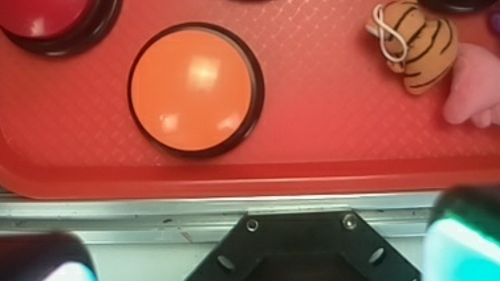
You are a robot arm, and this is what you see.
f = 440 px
[request] To get to the orange button in this view, which way must the red tray at pixel x=11, y=161 slide, left or right?
[reply] right
[request] Is the orange button narrow enough for the fingers, given they open to 100 mm? Answer yes or no.
[reply] yes
[request] In the frame, which way do you look from the orange button to find the red tray at pixel x=11, y=161: down or up?
[reply] down
